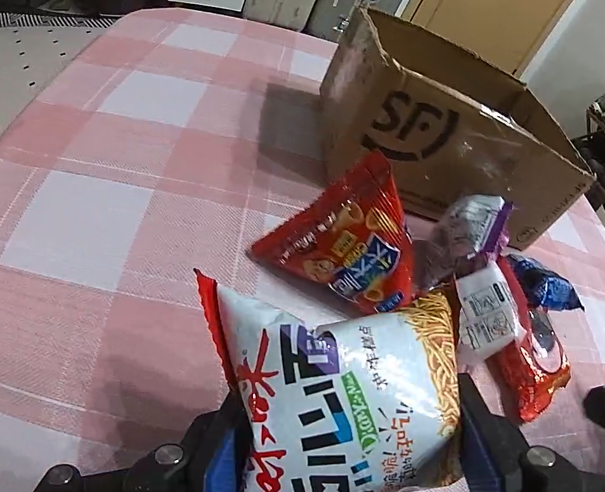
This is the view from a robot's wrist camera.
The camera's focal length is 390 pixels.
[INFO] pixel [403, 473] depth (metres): 0.080
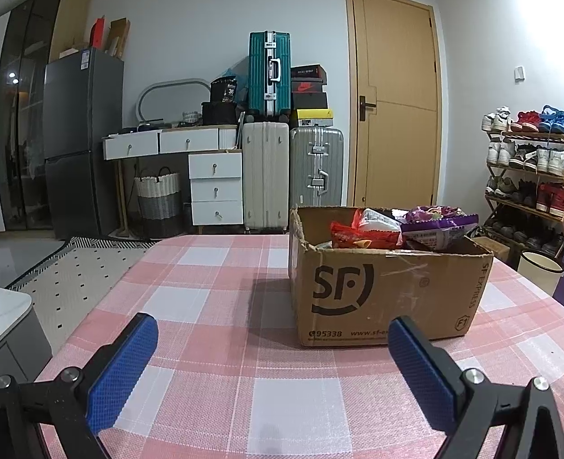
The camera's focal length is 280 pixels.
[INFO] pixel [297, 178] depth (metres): 2.148
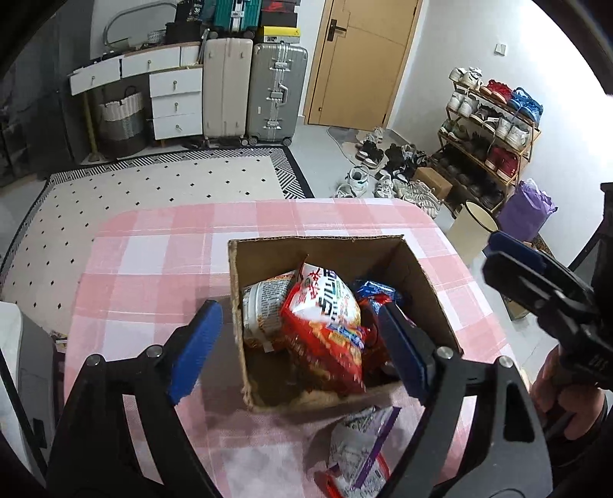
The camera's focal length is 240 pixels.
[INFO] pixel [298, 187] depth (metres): 1.634
